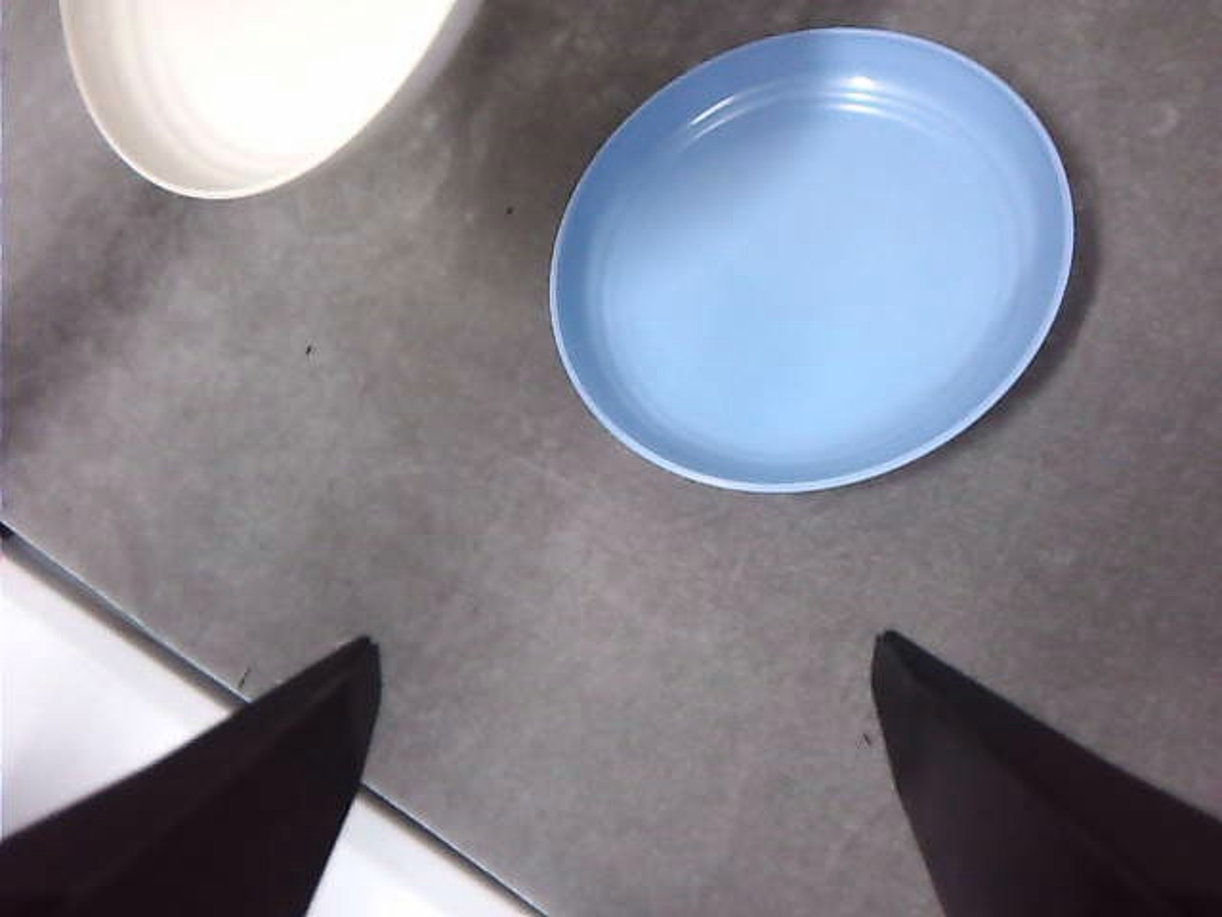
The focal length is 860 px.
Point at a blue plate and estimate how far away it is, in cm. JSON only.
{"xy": [814, 260], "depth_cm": 35.4}
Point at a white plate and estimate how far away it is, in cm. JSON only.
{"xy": [249, 88], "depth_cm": 33.6}
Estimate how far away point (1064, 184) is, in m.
0.305
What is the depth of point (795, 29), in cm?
39.6
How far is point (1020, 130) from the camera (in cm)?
32.1
